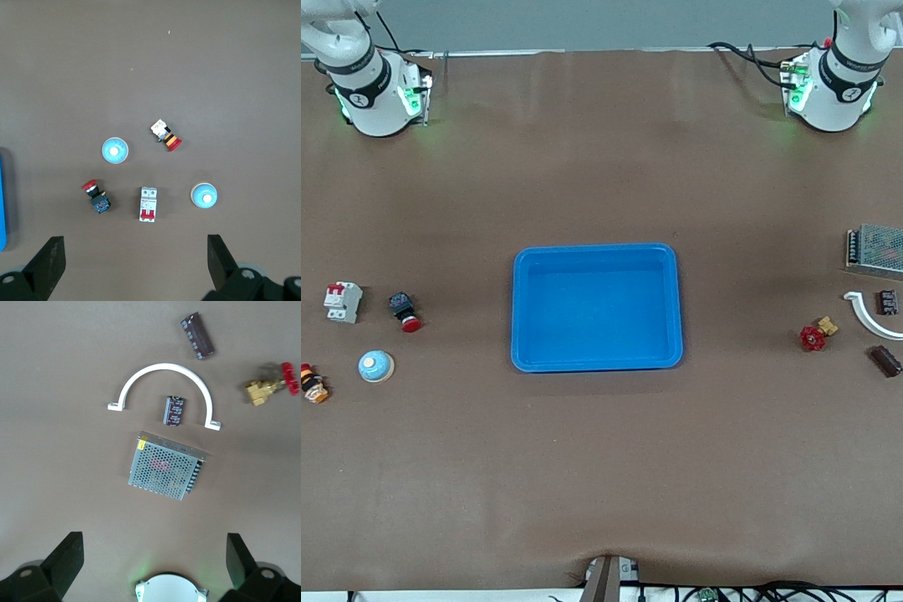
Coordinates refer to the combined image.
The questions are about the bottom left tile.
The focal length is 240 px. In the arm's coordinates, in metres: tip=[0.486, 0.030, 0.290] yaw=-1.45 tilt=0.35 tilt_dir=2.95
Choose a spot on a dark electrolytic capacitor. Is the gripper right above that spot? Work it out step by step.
Dark electrolytic capacitor: pixel (197, 336)
Spot straight below the gripper: (182, 420)
Offset right in the picture ≈ 0.024 m
Offset up in the picture ≈ 0.137 m
Picture right, in the arm's axes = (cos(yaw), sin(yaw)) = (cos(-1.45), sin(-1.45)) = (0.121, -0.993)
Picture up, in the arm's axes = (-sin(yaw), cos(yaw)) = (0.993, 0.121)
Move = offset right · picture right + offset up · picture up = 0.024 · (0.121, -0.993) + 0.137 · (0.993, 0.121) = (0.139, -0.007) m
New position = tip + move = (0.486, 0.030) + (0.139, -0.007) = (0.625, 0.023) m
Length of the move = √(0.139² + (-0.007)²) = 0.139 m
Lined up (within 0.02 m)? 0.139 ≥ 0.02, so no
